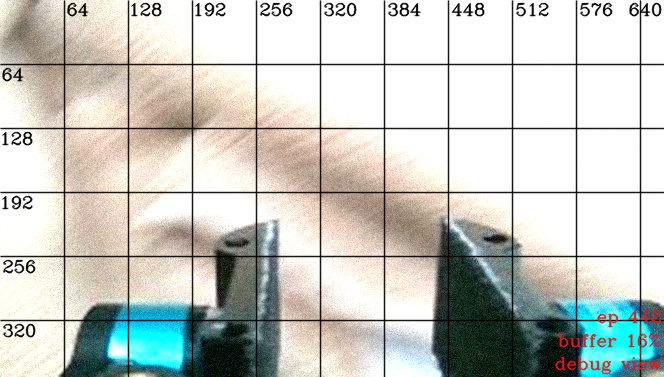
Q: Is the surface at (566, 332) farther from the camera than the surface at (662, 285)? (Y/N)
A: N
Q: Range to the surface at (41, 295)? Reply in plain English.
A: 173 mm from the camera.
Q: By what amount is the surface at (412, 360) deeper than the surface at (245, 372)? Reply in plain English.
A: Roughly 98 mm.
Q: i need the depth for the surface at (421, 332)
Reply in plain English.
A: I'd estimate 177 mm.
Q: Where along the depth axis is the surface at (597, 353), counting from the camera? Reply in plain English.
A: It's about 77 mm away.
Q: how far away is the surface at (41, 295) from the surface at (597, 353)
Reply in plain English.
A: The distance is about 145 mm.
